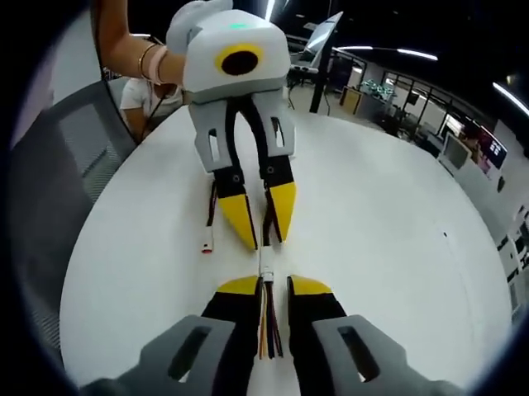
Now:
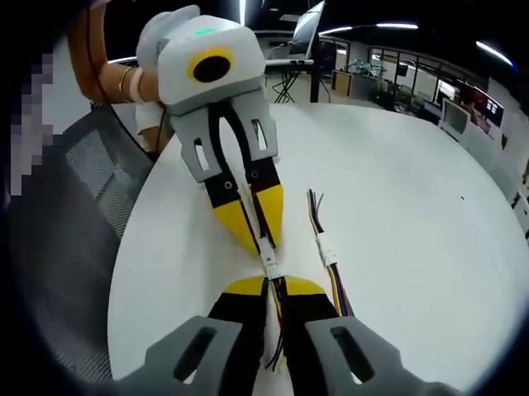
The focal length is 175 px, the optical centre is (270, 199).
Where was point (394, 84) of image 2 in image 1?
[402, 111]
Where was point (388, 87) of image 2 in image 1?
[395, 113]
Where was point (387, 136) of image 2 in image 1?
[377, 158]
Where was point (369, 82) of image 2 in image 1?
[377, 105]
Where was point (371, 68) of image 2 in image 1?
[382, 91]
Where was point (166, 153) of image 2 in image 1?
[152, 138]
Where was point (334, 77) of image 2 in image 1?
[344, 93]
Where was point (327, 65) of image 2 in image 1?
[341, 80]
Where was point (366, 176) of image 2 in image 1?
[340, 194]
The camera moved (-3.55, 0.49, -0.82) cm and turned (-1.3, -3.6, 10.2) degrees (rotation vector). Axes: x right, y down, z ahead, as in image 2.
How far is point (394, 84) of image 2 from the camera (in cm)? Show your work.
Same point in image 1: (402, 111)
Lens distortion: too large to triangulate
Depth by eye ≈ 293.3 cm
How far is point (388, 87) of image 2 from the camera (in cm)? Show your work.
Same point in image 1: (395, 113)
Lens distortion: too large to triangulate
Depth by eye ≈ 319.5 cm
